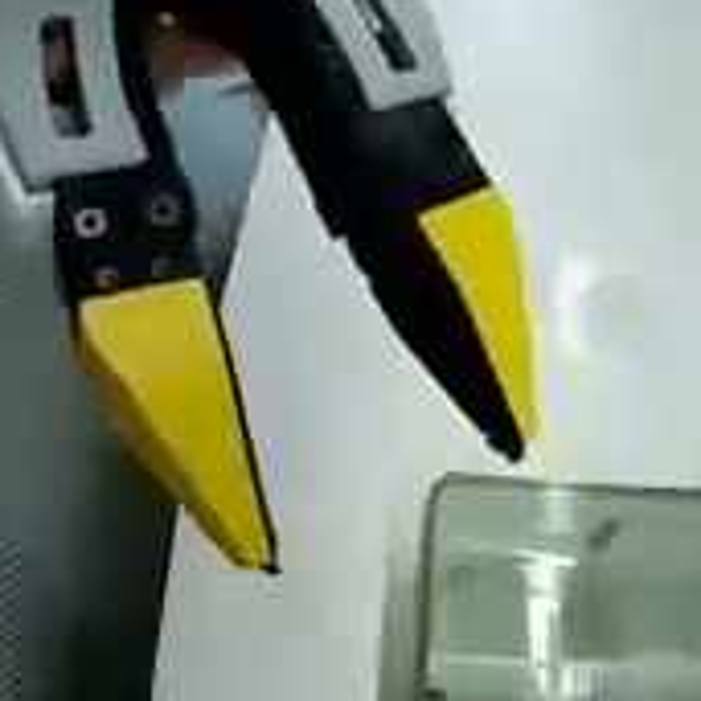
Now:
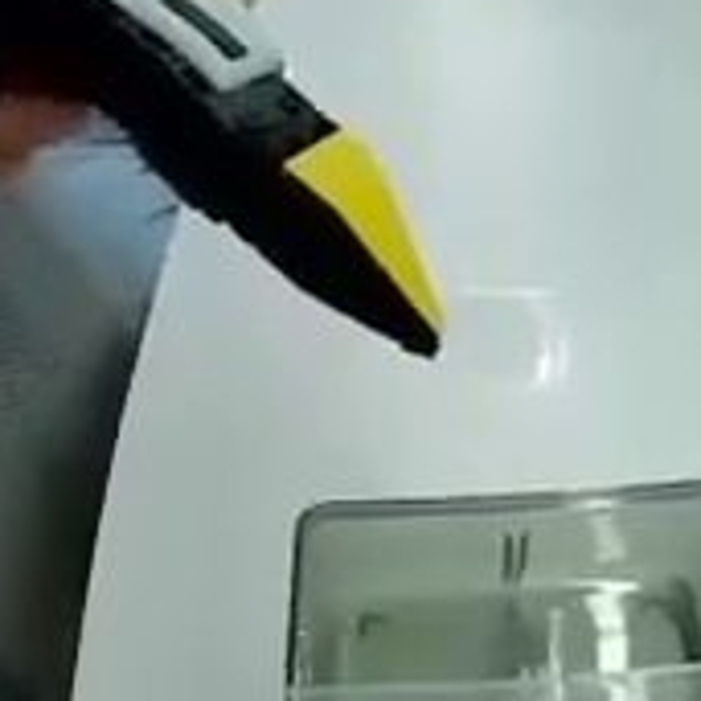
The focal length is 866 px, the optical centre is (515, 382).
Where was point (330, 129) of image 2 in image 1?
moved
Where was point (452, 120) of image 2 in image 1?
[547, 71]
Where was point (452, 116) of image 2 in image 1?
[547, 66]
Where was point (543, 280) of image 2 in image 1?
[630, 256]
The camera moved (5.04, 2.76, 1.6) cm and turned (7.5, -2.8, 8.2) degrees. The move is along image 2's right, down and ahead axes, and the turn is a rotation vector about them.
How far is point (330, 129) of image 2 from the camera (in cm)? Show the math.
In image 1: it moved, so can't triangulate
Estimated depth: about 17.1 cm
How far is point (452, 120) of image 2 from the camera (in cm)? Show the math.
In image 1: (547, 71)
Lens distortion: too large to triangulate
Estimated depth: about 42.8 cm
